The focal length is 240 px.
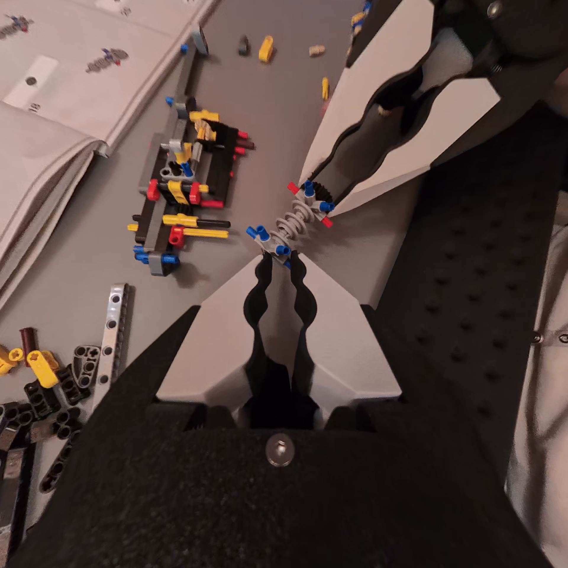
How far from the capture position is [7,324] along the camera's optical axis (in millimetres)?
151

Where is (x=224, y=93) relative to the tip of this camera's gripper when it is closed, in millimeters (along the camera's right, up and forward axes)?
(-54, 157, 62)

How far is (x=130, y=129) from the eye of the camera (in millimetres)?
196

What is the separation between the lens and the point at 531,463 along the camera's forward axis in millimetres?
170

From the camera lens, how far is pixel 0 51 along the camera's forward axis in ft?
0.652

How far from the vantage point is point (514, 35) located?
4.30 inches

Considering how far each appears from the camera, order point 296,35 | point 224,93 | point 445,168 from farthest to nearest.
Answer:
point 296,35, point 224,93, point 445,168

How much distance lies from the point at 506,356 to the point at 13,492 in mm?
288

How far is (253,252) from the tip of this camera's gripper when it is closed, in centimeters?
3.5

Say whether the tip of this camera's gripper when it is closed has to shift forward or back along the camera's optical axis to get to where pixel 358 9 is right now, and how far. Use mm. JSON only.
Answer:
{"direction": "forward", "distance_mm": 108}

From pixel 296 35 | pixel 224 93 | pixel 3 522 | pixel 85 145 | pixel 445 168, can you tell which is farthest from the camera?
pixel 296 35

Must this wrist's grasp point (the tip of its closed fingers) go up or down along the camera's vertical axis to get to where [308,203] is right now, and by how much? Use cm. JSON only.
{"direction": "up", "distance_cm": 3.8}

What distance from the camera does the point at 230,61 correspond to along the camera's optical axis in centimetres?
22.5

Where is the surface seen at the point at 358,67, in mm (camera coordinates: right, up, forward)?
(39, 113, 124)

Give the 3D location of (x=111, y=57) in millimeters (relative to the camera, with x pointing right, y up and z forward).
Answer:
(-151, 198, 208)

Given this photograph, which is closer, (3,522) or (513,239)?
(3,522)

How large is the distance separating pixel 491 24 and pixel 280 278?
16.5 cm

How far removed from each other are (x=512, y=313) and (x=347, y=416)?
0.558 feet

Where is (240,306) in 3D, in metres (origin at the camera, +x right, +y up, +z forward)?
(-0.017, -0.009, 0.095)

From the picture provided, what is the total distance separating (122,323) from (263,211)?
0.411 ft

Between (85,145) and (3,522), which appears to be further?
(85,145)

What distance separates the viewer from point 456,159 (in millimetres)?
194

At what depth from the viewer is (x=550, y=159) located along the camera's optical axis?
0.199 meters

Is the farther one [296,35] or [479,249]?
[296,35]

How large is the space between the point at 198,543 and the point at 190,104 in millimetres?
253

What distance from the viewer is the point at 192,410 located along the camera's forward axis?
0.198ft

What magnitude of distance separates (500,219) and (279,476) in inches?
8.90
